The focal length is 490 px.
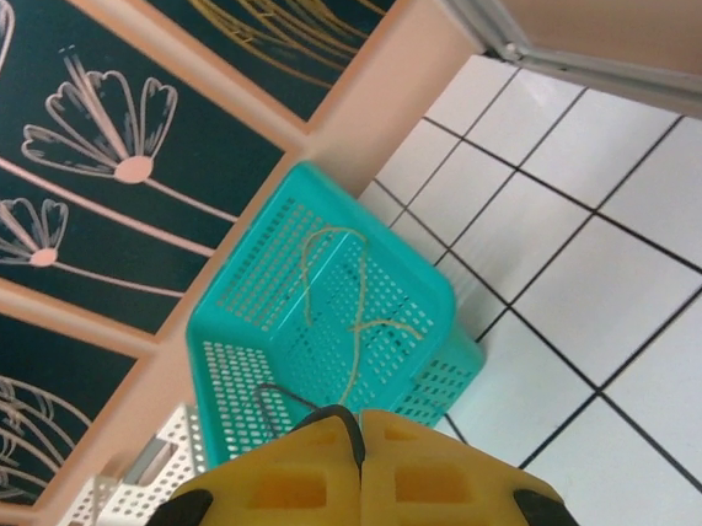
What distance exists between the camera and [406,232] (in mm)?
541

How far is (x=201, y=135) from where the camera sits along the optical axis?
21.89 inches

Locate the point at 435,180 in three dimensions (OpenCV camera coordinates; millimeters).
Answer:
(95, -93, 543)

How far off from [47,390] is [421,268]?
56.9 cm

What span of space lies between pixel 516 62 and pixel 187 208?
0.432m

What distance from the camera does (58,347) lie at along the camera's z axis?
61.9 centimetres

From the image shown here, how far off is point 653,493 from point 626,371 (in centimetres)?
7.2

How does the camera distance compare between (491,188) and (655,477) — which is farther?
(491,188)

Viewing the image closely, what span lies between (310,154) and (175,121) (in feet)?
0.539

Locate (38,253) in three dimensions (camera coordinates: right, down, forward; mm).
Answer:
(-361, -11, 555)

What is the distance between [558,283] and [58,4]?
1.695ft

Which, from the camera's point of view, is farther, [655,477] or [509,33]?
[509,33]

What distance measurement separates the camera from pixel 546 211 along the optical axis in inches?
16.34

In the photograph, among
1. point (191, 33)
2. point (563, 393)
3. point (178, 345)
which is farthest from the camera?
point (178, 345)

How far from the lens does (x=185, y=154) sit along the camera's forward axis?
1.837 ft

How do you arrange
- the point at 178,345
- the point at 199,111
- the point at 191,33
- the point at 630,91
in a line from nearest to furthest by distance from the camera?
the point at 630,91 < the point at 191,33 < the point at 199,111 < the point at 178,345

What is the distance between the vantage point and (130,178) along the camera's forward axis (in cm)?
55.1

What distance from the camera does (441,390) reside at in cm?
36.4

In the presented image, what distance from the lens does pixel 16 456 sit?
2.216 ft

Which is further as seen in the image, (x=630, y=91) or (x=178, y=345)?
(x=178, y=345)

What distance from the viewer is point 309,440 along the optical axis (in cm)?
7.8

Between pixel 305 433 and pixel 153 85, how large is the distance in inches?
20.72

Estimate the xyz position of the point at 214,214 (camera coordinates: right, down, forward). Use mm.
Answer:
(-171, -61, 608)
